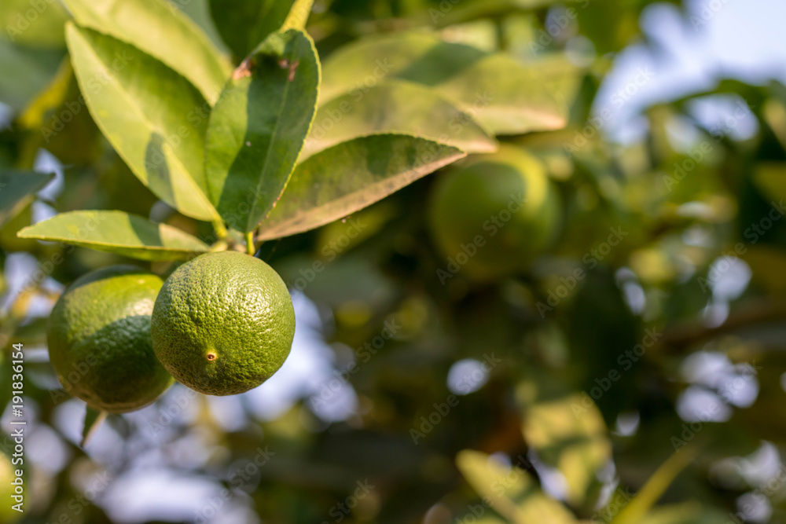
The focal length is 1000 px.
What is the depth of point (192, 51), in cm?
37.6
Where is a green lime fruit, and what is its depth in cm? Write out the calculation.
Pixel: (108, 339)
Edges: (103, 269), (114, 412)
Size in pixels = √((114 − 103)² + (412 − 269)²) = 143 px
Actual size ≈ 4.6 cm
Distance from the camera = focal length × actual size ÷ size in pixels = 1000 × 4.6 ÷ 143 = 32.2 cm
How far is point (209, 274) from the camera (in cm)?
28.9
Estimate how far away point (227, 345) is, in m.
0.287
